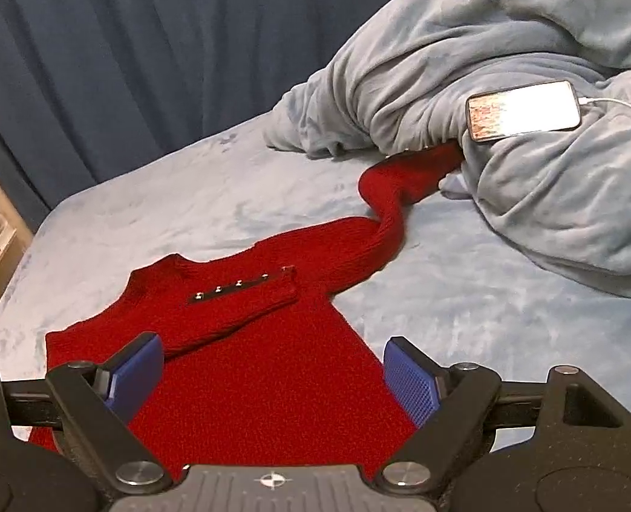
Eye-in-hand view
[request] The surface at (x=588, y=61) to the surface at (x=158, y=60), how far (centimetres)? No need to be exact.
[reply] Approximately 127 cm.
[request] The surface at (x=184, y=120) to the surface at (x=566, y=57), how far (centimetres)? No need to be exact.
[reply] Approximately 124 cm.
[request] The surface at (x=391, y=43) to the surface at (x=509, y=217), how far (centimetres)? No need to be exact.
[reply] Approximately 37 cm.
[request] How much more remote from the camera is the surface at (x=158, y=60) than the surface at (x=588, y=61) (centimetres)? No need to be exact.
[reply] Approximately 76 cm.
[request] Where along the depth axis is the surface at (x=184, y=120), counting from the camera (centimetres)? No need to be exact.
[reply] Approximately 147 cm.
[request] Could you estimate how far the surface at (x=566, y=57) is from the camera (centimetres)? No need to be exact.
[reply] Approximately 59 cm.
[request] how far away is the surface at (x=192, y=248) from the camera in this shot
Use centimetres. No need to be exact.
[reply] Approximately 86 cm.
